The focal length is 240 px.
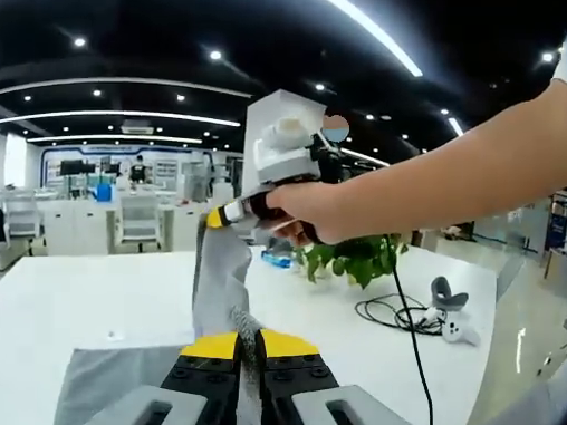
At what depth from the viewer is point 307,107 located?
3.55m

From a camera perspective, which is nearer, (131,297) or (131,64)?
(131,297)

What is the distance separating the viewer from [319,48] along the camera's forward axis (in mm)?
2484

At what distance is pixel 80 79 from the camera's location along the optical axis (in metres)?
2.26

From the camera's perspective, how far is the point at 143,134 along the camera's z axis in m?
4.85

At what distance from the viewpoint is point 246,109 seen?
15.322 feet

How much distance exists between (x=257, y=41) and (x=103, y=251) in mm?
3091

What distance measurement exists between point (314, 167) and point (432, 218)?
15.7 centimetres

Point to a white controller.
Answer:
(452,324)

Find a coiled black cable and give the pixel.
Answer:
[395, 312]

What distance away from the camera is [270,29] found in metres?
2.17

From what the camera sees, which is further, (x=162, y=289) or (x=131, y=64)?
(x=131, y=64)

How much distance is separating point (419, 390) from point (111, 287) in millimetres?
867

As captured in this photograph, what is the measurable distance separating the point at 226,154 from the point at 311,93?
2764 millimetres

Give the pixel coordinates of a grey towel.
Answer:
(219,287)

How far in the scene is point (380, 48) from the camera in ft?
7.40

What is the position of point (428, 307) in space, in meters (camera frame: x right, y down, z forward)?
(0.516, 0.317, 0.668)

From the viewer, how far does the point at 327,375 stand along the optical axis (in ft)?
0.23

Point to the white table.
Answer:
(32, 305)

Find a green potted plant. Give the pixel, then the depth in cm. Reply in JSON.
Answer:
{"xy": [355, 258], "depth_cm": 71.0}

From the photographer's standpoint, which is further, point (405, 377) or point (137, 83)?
point (137, 83)

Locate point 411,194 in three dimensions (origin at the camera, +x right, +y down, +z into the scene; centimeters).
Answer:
(10.1, -1.5, 16.6)
